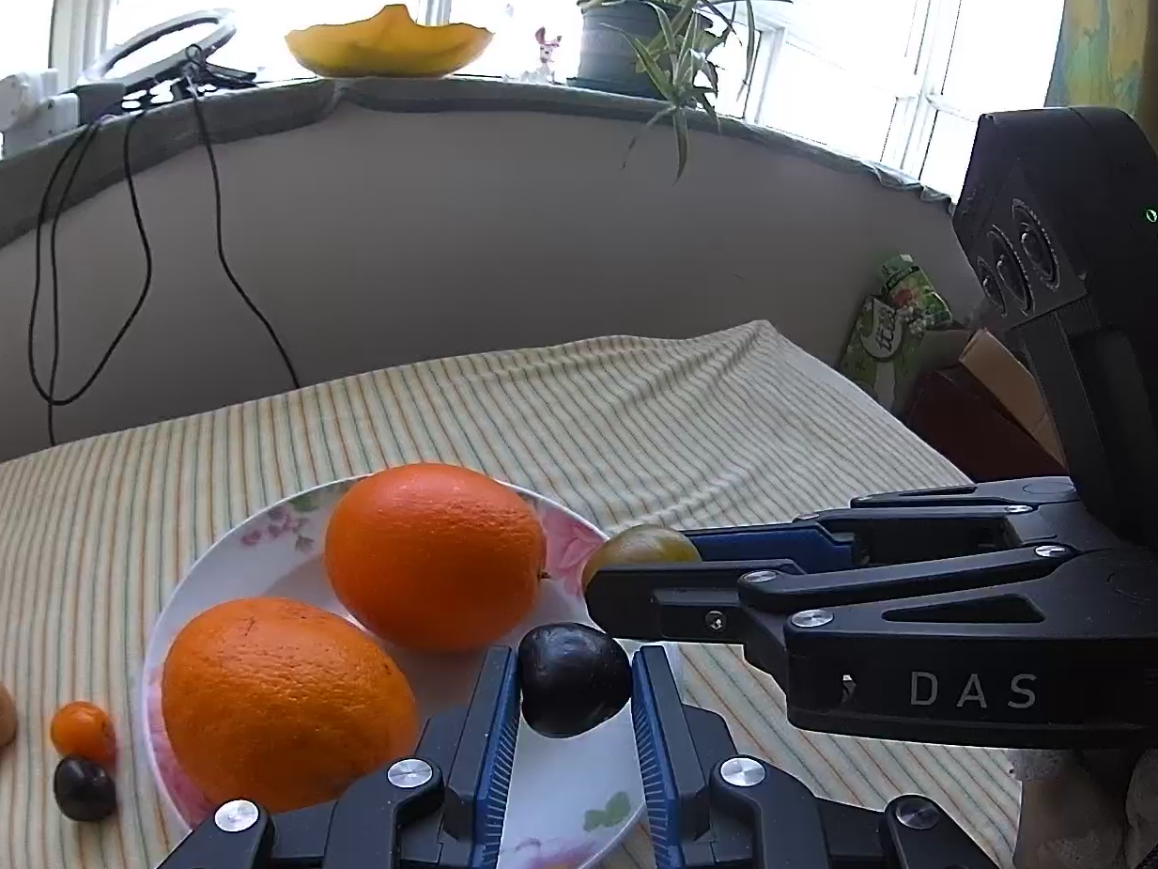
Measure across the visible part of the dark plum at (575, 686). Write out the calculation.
Actual span ≈ 2.3 cm
Edges: (567, 622), (582, 732)
Span in the image = sqrt((582 - 567)^2 + (732 - 622)^2) = 111 px
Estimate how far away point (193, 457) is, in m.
0.265
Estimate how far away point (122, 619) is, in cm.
18.6
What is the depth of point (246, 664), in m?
0.112
